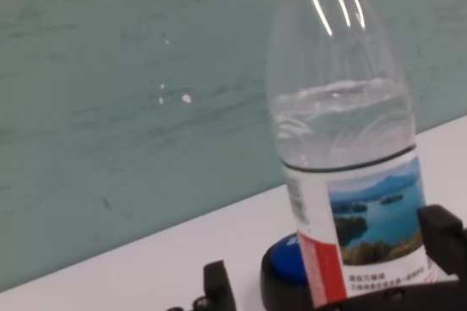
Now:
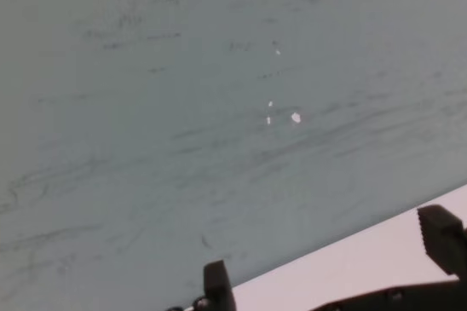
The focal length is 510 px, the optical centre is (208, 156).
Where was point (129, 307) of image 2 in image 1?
[37, 257]
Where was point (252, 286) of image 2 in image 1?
[147, 241]
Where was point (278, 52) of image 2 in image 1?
[167, 42]
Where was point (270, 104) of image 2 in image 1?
[162, 86]
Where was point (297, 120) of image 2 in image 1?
[188, 100]
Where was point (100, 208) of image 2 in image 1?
[8, 171]
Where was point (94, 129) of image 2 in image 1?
[0, 104]
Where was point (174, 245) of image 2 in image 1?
[77, 205]
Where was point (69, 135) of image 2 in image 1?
out of view
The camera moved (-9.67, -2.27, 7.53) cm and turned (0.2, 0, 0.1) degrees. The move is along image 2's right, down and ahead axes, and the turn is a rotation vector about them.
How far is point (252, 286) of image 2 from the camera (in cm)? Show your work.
Match in image 1: (147, 241)
Lens distortion: small
With the camera's turn undone = (147, 241) rotated by (-0.2, 0, -0.1) degrees = (147, 243)
Parallax in x = 147 - 252 = -105 px
Pixels from centre = 147 - 208 = -61 px
Depth = (focal length * move right - pixels from centre * move ahead) / parallax = (510 * (-9.67) - (-61) * 7.53) / (-105) = (-4931.7 - (-459.33)) / (-105) = -4472.37 / (-105) = 42.6 cm
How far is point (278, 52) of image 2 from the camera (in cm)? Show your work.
Match in image 1: (167, 42)
Lens distortion: small
With the camera's turn undone = (167, 42) rotated by (-0.2, 0, -0.1) degrees = (167, 44)
Parallax in x = 167 - 278 = -111 px
Pixels from centre = 167 - 208 = -41 px
Depth = (focal length * move right - pixels from centre * move ahead) / parallax = (510 * (-9.67) - (-41) * 7.53) / (-111) = (-4931.7 - (-308.73)) / (-111) = -4622.97 / (-111) = 41.6 cm
